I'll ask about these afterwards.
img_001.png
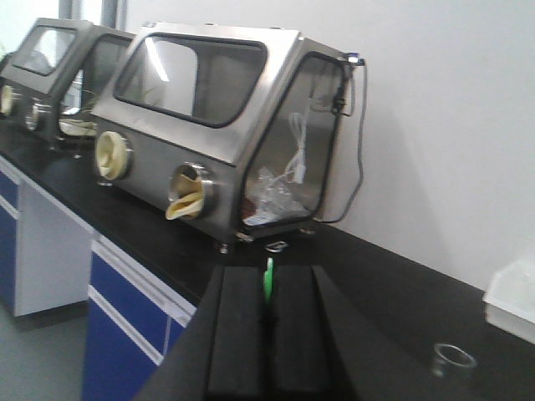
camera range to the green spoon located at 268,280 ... 10.9 cm.
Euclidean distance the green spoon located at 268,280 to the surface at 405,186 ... 123.9 cm.
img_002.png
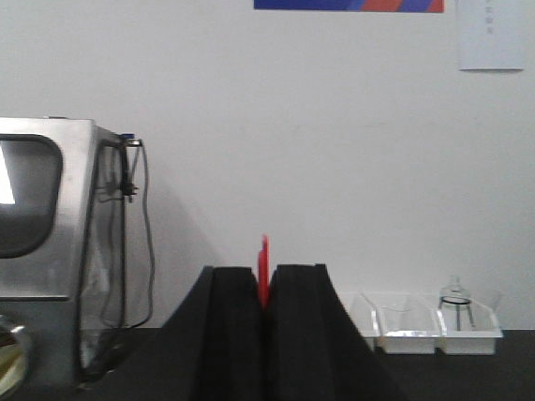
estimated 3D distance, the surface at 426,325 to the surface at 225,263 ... 58.5 cm.
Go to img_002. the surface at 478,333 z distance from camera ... 121.3 cm.
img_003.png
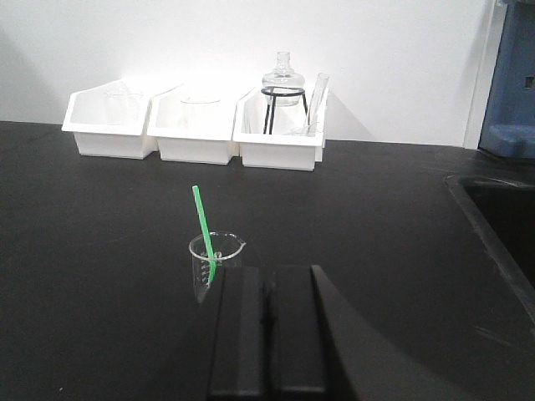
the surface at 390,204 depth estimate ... 60.2 cm.
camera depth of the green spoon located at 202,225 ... 39.5 cm.
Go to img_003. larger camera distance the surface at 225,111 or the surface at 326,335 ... The surface at 225,111.
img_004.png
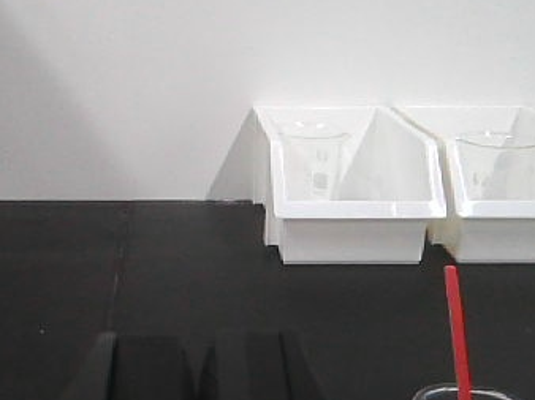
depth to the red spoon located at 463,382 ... 39.1 cm.
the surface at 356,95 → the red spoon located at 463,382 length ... 54.1 cm.
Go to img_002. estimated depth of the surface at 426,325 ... 126.3 cm.
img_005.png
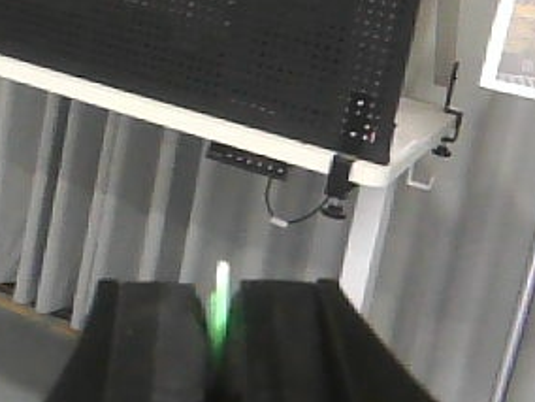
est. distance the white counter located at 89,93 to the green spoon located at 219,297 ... 132.0 cm.
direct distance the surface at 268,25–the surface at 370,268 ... 46.6 cm.
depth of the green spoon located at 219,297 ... 11.9 cm.
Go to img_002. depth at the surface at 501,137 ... 142.4 cm.
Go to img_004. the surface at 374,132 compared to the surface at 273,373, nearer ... The surface at 273,373.
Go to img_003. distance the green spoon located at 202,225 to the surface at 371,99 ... 58.2 cm.
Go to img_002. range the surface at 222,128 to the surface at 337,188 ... 39.6 cm.
